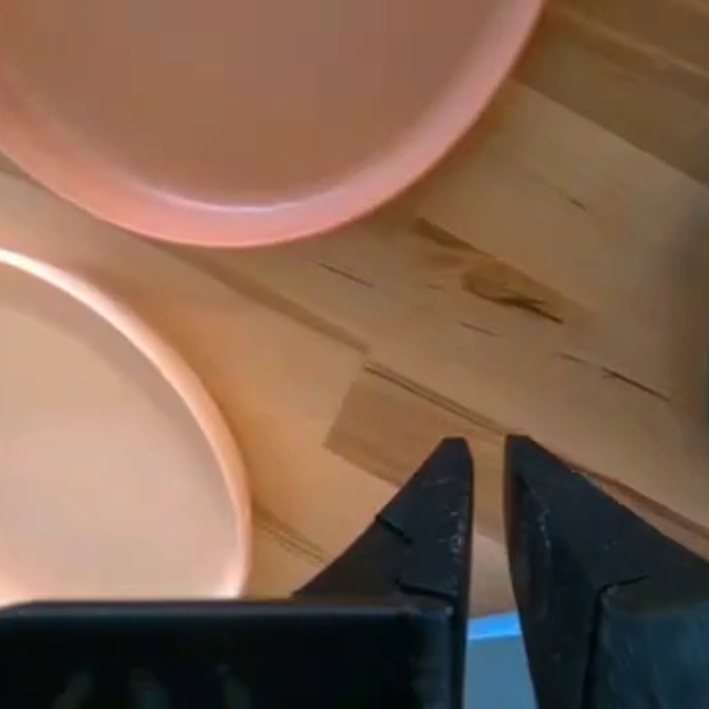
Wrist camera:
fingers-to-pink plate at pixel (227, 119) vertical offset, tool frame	up: 5.5 cm
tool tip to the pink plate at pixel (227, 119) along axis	10.2 cm
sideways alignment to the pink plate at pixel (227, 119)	left: 6.8 cm
